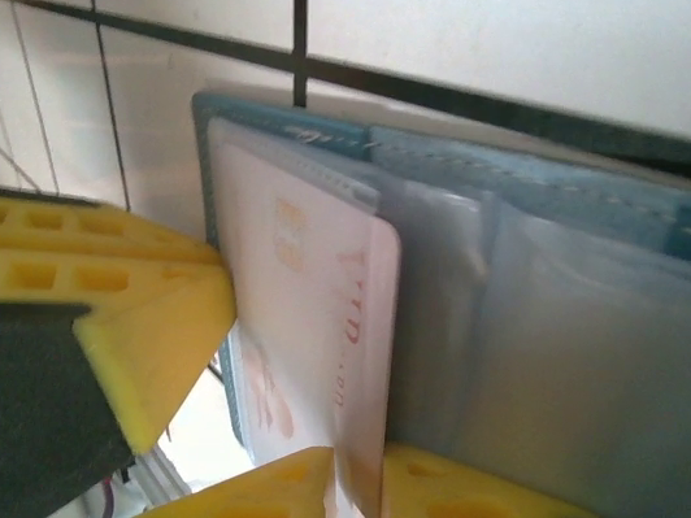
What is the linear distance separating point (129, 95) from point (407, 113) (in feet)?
0.359

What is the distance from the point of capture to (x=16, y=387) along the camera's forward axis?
0.278 ft

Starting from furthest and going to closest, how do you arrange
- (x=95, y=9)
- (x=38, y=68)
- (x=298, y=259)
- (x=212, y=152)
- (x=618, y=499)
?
(x=38, y=68) → (x=95, y=9) → (x=212, y=152) → (x=298, y=259) → (x=618, y=499)

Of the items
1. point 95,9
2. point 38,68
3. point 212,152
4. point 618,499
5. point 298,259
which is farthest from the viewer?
point 38,68

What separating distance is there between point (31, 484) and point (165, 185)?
8.7 centimetres

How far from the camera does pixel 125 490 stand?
340 mm

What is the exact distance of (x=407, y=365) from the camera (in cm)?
8.1

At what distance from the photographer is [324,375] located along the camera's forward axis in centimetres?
9.0

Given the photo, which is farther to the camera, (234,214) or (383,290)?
(234,214)

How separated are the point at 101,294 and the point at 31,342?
0.015 meters

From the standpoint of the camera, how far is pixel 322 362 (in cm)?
8.9

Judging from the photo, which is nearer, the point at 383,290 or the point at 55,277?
the point at 383,290

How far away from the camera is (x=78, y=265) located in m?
0.100

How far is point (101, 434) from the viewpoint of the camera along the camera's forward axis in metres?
0.096

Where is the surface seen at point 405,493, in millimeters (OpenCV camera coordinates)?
(8, 32, 69)

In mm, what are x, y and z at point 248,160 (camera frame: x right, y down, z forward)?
(-18, -18, 96)

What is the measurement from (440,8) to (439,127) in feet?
0.049

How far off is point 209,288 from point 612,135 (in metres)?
0.083

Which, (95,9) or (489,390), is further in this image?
(95,9)

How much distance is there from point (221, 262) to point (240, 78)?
0.042m

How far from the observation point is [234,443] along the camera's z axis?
0.562 feet

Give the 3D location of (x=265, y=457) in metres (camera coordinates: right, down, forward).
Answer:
(-0.020, 0.051, 0.128)

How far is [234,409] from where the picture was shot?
0.146 meters
